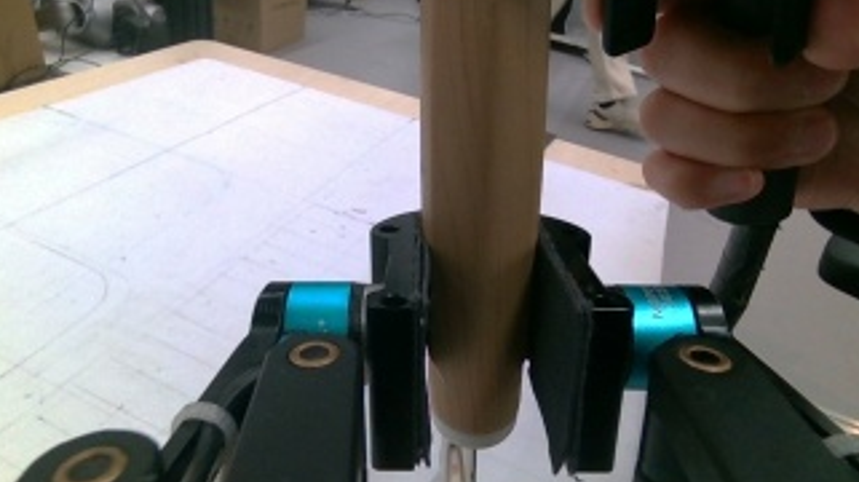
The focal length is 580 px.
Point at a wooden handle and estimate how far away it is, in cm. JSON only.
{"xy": [485, 1], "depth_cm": 7.8}
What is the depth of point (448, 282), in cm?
9.4
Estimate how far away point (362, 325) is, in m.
0.082
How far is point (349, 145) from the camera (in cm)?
49.9
